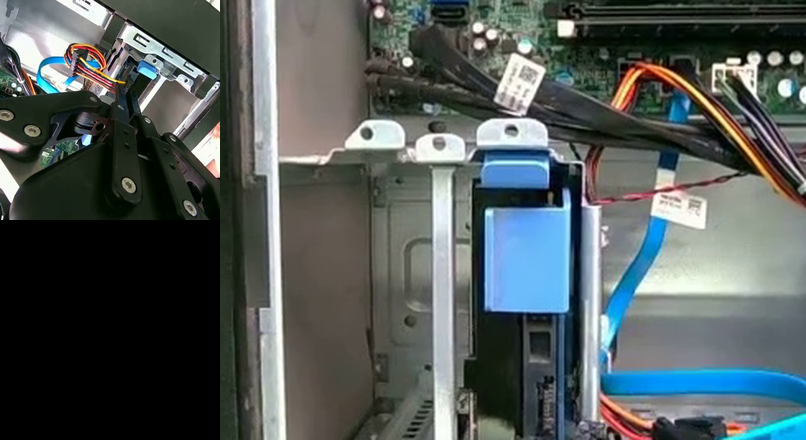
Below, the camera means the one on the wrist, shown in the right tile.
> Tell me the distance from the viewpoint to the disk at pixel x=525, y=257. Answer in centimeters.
16.2 cm.
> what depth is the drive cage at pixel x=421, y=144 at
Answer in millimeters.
160 mm.
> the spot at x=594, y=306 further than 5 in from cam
Yes.
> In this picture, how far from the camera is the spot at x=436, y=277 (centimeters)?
16.7 cm.
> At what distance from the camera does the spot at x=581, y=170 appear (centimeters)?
17.0 cm.
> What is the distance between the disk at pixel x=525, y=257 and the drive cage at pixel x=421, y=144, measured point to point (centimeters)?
3.8 cm.
